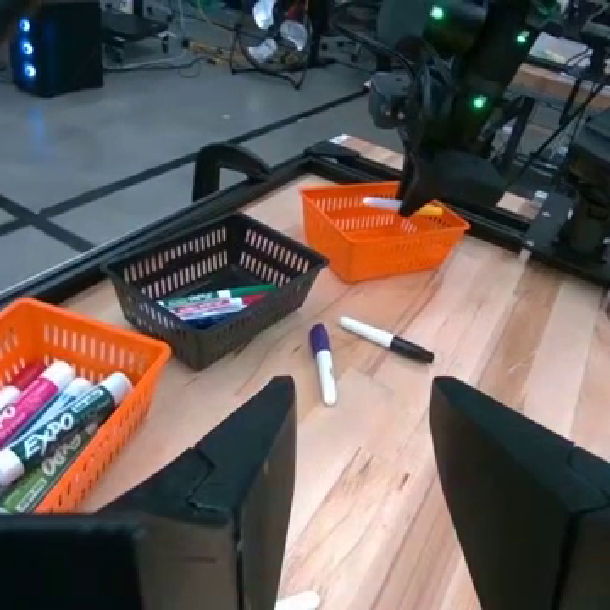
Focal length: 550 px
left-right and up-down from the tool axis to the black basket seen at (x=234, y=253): 3.7 in left and 2.9 in down.
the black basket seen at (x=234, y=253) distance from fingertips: 17.2 in.
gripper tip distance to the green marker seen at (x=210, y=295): 15.1 in.
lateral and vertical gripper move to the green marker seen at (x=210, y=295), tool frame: 4.1 in left and 3.8 in down.
